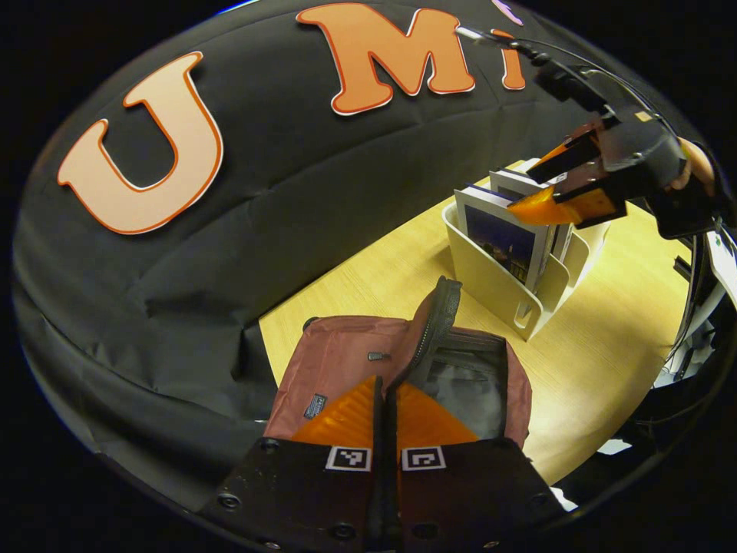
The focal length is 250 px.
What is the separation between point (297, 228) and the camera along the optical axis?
0.475 m

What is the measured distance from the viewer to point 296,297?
64.0cm

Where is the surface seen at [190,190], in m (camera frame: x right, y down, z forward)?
(-0.270, -0.149, 0.277)

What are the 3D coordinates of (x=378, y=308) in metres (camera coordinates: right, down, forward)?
(0.021, 0.079, 0.532)

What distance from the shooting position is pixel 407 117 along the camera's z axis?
38.7 cm

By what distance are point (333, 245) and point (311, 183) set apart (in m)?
0.207

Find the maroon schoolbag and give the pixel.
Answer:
(339, 356)

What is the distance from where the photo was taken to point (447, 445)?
65 millimetres

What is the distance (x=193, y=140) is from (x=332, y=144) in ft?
0.762

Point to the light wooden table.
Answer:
[599, 346]

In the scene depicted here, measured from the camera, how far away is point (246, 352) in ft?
1.855

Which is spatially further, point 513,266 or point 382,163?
point 382,163

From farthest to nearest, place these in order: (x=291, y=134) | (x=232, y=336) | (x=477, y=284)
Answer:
(x=232, y=336)
(x=477, y=284)
(x=291, y=134)

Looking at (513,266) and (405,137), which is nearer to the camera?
(513,266)

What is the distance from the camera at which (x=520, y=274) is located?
13.19 inches

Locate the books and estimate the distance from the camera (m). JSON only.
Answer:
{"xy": [504, 241], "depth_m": 0.324}

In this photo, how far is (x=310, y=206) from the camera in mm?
449

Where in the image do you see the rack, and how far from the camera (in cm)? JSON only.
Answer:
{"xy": [500, 292], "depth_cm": 35.9}

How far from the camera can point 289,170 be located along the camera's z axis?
1.189ft

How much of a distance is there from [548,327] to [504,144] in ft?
2.057
